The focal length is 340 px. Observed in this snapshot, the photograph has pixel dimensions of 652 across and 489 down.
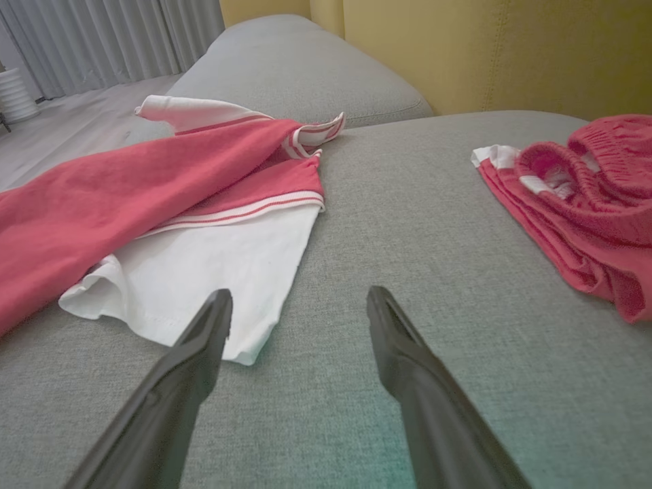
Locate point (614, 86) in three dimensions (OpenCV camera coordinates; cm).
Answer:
(41.1, -22.5, 51.5)

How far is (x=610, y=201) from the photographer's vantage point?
0.20 meters

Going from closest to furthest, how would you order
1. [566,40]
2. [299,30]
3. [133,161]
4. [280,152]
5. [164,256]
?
[164,256] → [133,161] → [280,152] → [566,40] → [299,30]

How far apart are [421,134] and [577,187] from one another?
15.7cm

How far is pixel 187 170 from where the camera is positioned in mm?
251

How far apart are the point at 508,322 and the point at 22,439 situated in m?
0.22

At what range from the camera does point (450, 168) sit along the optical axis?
0.28 m

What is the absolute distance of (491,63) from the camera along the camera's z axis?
501 mm

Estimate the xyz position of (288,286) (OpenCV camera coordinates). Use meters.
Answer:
(-0.020, 0.023, 0.178)

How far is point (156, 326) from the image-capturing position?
16.0 centimetres

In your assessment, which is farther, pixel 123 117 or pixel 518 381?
pixel 123 117

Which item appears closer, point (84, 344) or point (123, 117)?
point (84, 344)

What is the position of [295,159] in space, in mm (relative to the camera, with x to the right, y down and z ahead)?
(-27, -71, 288)

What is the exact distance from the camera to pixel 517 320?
158 mm

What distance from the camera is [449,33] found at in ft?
1.83

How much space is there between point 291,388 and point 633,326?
0.15m

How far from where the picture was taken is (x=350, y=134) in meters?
0.36

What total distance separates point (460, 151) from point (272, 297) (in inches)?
8.63

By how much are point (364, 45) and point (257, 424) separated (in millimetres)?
1192

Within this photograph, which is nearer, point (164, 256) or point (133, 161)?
point (164, 256)

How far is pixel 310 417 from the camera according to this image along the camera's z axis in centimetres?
12.7

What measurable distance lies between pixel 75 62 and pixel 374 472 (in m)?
4.13

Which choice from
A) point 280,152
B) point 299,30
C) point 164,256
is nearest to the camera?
point 164,256
